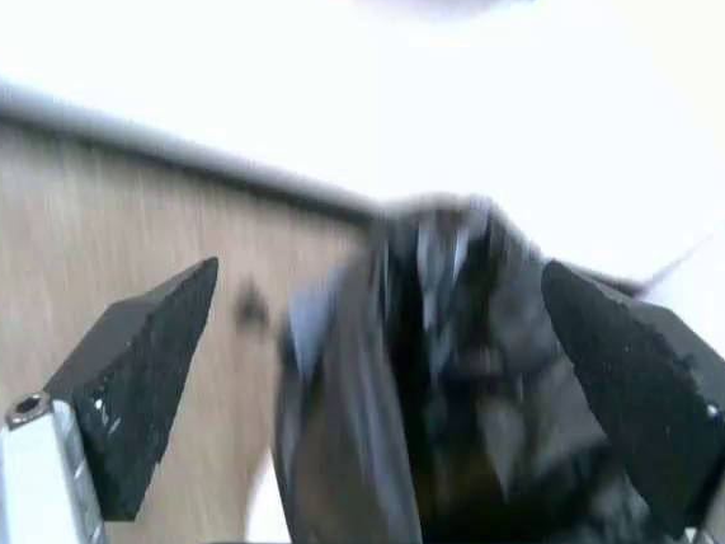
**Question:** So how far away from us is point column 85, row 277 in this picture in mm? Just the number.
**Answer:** 436

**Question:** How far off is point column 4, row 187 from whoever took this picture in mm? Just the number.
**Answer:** 415

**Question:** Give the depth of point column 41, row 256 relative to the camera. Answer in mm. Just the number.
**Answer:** 419

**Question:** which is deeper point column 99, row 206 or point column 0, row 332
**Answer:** point column 99, row 206

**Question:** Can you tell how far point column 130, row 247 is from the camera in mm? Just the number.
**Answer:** 470

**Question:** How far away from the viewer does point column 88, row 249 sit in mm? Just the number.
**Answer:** 444

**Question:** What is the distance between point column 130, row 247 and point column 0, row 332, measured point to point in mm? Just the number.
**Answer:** 136

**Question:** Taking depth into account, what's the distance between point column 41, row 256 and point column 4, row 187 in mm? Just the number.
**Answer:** 66

